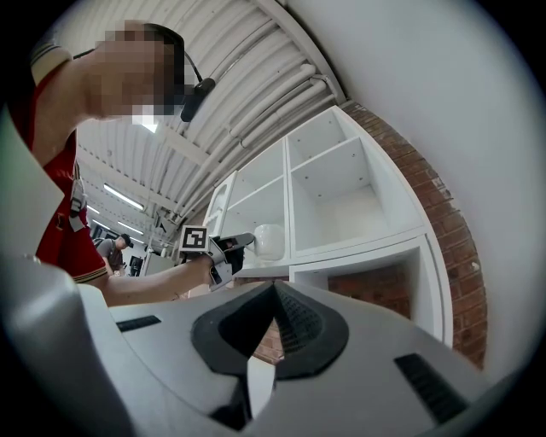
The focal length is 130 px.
I'd like to know the distance between the white shelf seen at (340, 205) and the point at (182, 276).
=> I'd say 59.5 cm.
Give me the range from the camera to the white cup seen at (269, 241).
=> 35.2 cm.
How far is the white cup seen at (269, 241) to the point at (367, 212)?
=> ~39.3 cm
Camera distance of the point at (381, 184)?
=> Close to 30.9 cm.
The white shelf seen at (340, 205) — depth?
=> I'd say 52.1 cm.
Depth-wise, which is further back, the point at (227, 294) or the point at (182, 276)?
=> The point at (182, 276) is farther.
From this vantage point, how far off is the point at (193, 258)?
=> Close to 26.6 cm.
